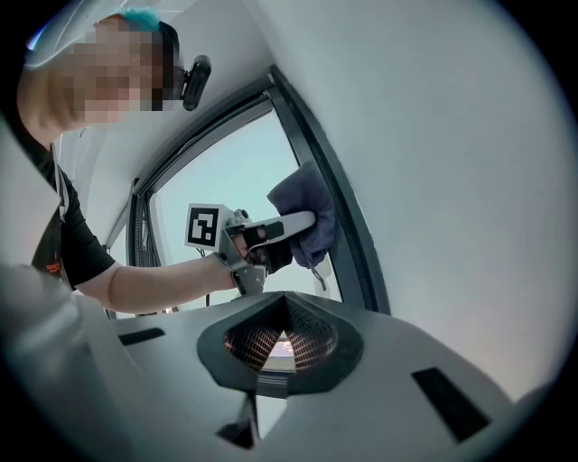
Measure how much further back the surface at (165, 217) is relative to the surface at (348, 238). About 0.352 meters.
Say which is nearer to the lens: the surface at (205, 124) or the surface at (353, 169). The surface at (353, 169).
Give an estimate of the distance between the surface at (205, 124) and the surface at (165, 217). About 0.500 meters.
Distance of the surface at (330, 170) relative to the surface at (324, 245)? About 0.121 meters.
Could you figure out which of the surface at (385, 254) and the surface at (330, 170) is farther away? The surface at (330, 170).
